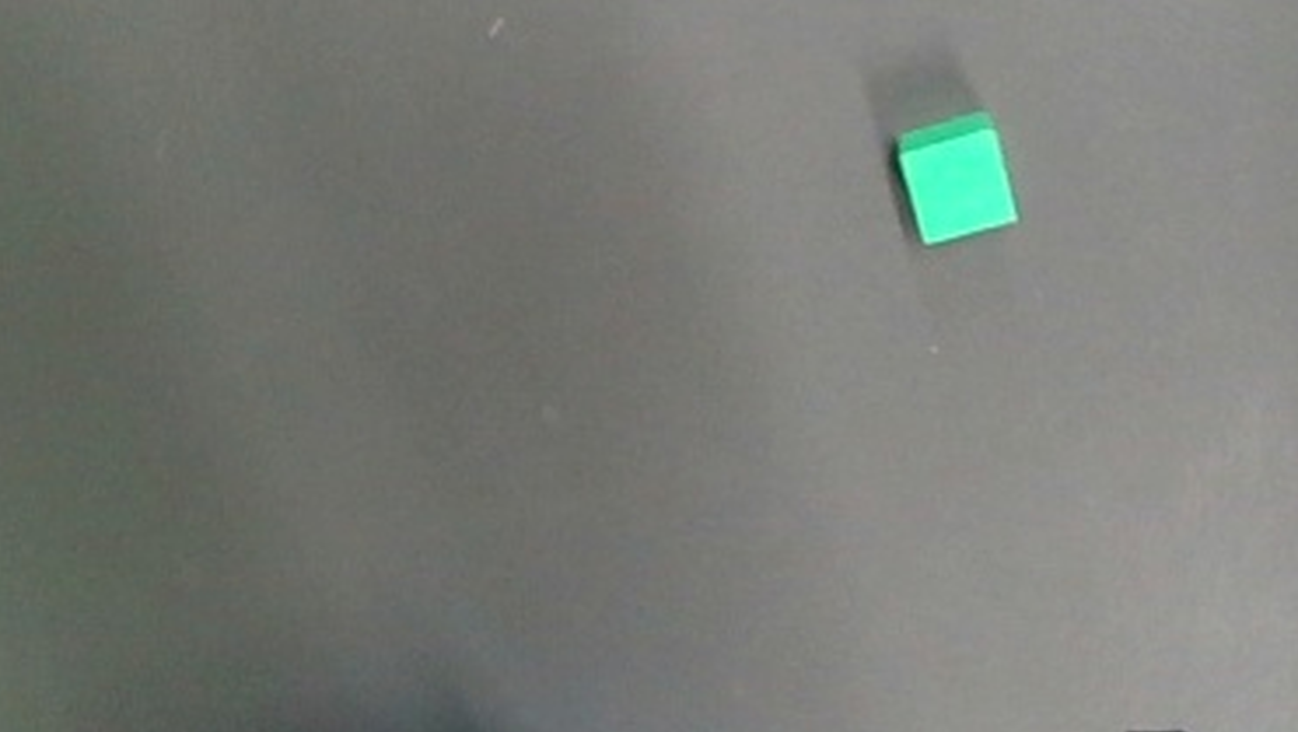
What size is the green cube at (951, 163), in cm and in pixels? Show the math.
Real size ≈ 4.3 cm
Edge pixels: (941, 125), (972, 233)
Apparent size = sqrt((972 - 941)^2 + (233 - 125)^2) = 112 px
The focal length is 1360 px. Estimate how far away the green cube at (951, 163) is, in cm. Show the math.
Distance = focal length * real size / apparent size = 1360 * 4.3 / 112 = 52.2 cm
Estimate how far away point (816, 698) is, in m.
0.612
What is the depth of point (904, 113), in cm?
52.1
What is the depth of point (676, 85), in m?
0.520
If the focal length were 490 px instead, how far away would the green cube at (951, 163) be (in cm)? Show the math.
Distance = focal length * real size / apparent size = 490 * 4.3 / 112 = 18.8 cm
